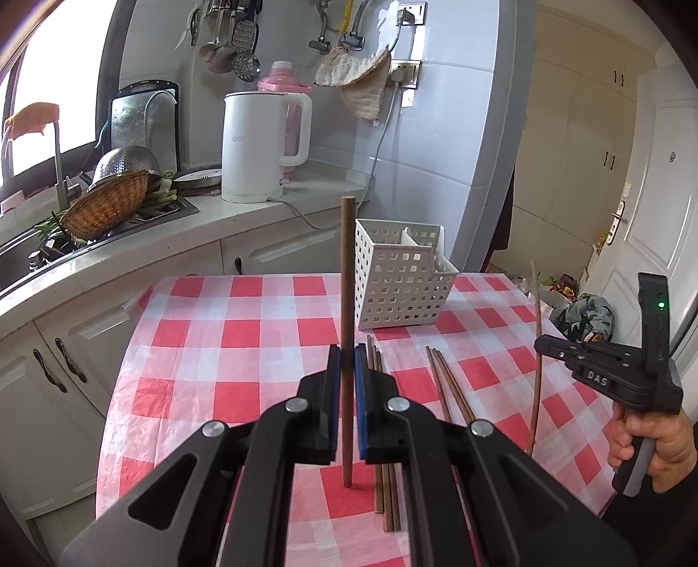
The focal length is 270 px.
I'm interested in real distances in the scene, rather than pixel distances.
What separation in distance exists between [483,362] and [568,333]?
122.0 centimetres

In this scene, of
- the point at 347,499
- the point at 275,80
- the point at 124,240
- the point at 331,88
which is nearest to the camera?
the point at 347,499

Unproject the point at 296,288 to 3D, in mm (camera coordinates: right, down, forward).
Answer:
(-92, 1, 478)

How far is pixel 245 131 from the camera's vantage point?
1.510 ft

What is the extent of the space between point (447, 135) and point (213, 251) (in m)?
0.610

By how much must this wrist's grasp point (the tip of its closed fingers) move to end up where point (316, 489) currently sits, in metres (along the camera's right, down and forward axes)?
(-0.031, 0.163, 0.078)

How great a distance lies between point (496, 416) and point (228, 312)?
16.83 inches

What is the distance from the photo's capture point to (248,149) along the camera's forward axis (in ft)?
1.593

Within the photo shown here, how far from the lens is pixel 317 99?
76.2cm

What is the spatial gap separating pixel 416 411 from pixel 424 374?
30.2 cm

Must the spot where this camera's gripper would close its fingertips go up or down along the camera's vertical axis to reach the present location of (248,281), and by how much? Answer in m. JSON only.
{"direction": "up", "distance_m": 0.045}

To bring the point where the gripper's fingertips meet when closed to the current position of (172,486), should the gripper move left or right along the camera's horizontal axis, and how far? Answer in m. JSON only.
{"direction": "left", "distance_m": 0.042}

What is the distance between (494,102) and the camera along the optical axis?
0.468 meters

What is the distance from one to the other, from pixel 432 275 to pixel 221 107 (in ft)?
2.771

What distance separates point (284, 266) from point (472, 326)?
481 millimetres

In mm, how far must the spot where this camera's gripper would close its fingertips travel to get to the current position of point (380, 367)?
234

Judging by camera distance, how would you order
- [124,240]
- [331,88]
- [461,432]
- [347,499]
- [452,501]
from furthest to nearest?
[331,88], [124,240], [347,499], [461,432], [452,501]

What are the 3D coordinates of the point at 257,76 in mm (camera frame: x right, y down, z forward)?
(-276, -646, 601)

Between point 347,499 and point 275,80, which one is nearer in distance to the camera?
point 347,499

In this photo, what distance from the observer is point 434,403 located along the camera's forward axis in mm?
310

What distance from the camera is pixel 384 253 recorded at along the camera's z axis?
331 mm

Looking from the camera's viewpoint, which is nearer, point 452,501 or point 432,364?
point 452,501

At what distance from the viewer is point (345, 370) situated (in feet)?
0.389

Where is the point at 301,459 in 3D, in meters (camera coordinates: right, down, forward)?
(-0.013, 0.049, 0.064)

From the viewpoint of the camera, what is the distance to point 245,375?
31.0 cm

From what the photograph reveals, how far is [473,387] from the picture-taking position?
13.22 inches

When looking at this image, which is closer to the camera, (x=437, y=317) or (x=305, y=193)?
(x=437, y=317)
